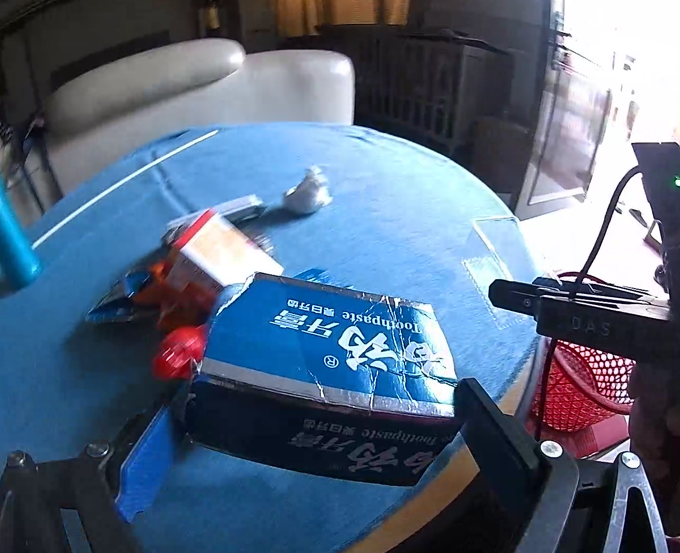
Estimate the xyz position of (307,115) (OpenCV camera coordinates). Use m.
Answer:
(-0.086, -0.463, 0.847)

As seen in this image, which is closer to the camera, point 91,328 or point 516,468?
point 516,468

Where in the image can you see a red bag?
(176,350)

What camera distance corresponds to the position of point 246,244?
9.74 inches

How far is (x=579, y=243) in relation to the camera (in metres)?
1.41

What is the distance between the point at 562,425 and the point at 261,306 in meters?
0.44

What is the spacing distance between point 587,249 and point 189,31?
15.827 ft

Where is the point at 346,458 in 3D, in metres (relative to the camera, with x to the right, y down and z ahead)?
(0.003, 0.057, 0.091)

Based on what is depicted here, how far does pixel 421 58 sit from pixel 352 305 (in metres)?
2.13

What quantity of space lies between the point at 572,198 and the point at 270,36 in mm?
4084

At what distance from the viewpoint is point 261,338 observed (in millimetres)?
97

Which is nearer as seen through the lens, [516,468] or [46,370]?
[516,468]

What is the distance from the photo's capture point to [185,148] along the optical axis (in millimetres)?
627

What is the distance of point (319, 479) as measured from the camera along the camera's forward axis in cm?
17.2

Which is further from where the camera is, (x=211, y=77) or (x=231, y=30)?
(x=231, y=30)

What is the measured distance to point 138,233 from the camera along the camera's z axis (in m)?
0.37

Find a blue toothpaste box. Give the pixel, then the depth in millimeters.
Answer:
(332, 350), 99 millimeters

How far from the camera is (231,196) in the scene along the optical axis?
1.430ft

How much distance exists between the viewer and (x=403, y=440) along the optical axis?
88 mm
